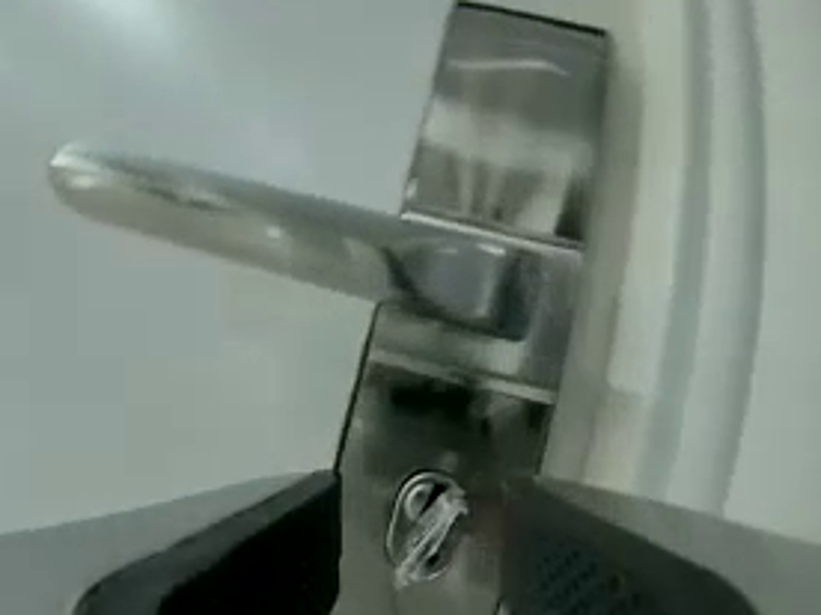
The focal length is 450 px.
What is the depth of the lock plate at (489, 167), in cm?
14.6
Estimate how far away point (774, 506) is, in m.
0.10
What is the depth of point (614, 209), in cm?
15.9
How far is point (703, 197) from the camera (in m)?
0.13
